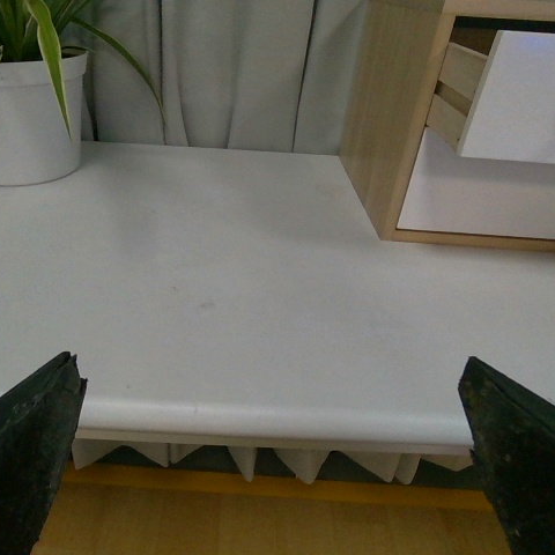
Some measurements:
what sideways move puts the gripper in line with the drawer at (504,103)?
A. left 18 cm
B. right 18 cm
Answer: B
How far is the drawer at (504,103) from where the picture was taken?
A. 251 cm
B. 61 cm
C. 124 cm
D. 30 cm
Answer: D
